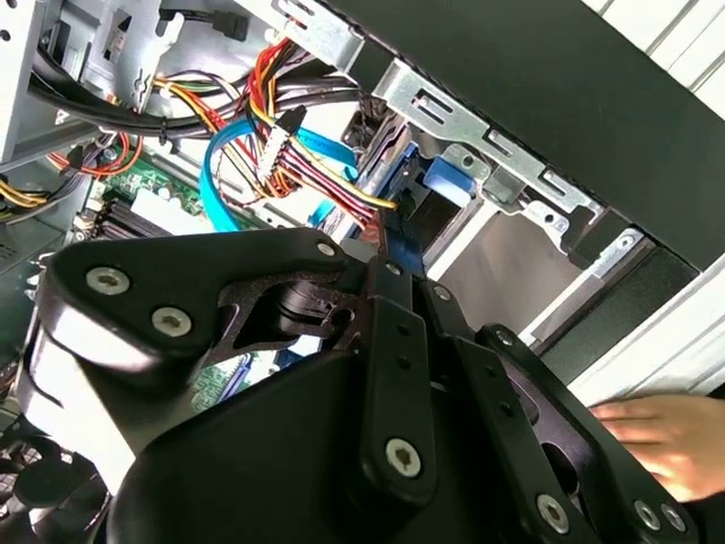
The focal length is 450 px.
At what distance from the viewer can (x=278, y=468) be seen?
6.3 centimetres

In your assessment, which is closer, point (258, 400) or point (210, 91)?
point (258, 400)

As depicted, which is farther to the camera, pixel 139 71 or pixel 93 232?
pixel 93 232

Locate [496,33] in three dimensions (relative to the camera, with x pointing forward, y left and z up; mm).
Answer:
(117, -36, 62)

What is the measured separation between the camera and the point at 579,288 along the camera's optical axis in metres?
0.158

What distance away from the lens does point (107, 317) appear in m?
0.065

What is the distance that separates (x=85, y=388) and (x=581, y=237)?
0.143 meters

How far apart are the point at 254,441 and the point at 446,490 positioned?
1.26 inches

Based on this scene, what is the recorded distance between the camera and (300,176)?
0.159 m

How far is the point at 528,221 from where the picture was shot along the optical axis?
0.828ft

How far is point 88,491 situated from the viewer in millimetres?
333

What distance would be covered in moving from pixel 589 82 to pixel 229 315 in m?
0.112

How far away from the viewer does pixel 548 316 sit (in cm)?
16.4

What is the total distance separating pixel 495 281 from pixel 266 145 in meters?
0.161

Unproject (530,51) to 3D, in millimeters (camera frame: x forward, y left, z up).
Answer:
(119, -45, 58)

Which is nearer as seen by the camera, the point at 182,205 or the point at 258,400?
the point at 258,400

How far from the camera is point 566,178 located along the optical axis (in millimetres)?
138

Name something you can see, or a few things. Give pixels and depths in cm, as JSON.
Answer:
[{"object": "disk", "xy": [414, 204], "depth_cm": 16.0}]
